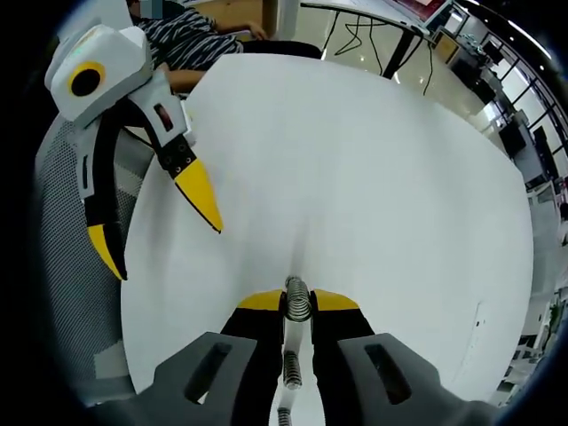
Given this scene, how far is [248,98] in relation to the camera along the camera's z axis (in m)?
0.247

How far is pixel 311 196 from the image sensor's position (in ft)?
0.680

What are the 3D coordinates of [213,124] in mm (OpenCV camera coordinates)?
(-109, -120, 229)

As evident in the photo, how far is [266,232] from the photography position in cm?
19.3

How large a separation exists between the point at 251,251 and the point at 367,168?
173mm

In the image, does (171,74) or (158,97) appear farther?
(171,74)

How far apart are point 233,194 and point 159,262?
0.399ft

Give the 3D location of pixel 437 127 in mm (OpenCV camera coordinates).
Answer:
(296, -169, 270)

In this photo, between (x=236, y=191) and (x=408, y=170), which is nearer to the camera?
(x=236, y=191)

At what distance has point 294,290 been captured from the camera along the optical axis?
114 mm

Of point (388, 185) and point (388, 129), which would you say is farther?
point (388, 129)

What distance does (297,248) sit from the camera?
0.191 metres

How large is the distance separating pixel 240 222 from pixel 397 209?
18.8 centimetres

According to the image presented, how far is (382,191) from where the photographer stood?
21.6 centimetres

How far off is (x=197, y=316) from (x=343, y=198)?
8.31 inches

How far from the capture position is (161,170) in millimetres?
205

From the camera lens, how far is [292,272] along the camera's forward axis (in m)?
0.183

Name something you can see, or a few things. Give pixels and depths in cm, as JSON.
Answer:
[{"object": "small spring", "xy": [297, 297], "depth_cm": 10.4}]
